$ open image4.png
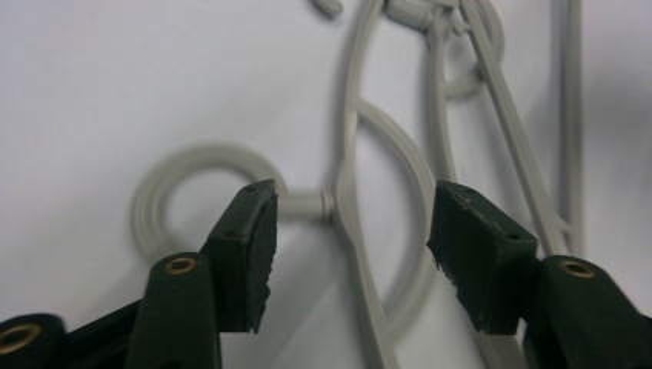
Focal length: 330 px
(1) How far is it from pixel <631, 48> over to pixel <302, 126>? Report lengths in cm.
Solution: 27.5
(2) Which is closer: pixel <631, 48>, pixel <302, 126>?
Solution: pixel <302, 126>
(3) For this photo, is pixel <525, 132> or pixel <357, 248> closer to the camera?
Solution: pixel <357, 248>
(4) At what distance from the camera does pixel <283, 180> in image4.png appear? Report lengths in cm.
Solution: 16.4
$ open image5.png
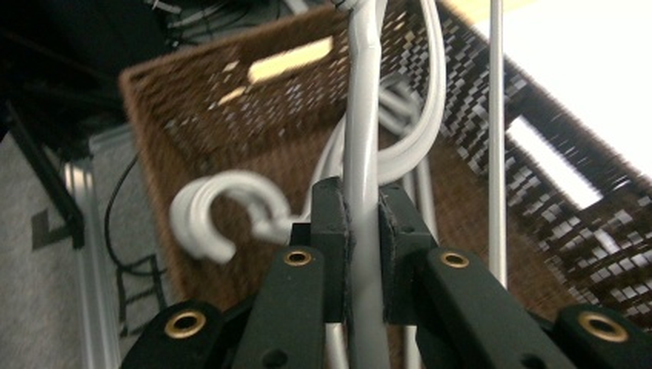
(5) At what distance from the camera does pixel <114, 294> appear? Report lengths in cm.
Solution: 92.7
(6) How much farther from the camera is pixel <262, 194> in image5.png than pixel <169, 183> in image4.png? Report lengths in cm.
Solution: 8.3
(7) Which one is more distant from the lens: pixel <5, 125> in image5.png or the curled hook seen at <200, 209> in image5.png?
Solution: pixel <5, 125> in image5.png
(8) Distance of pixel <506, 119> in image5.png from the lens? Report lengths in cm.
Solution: 26.6
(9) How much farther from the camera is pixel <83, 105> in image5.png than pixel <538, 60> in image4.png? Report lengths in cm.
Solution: 84.2
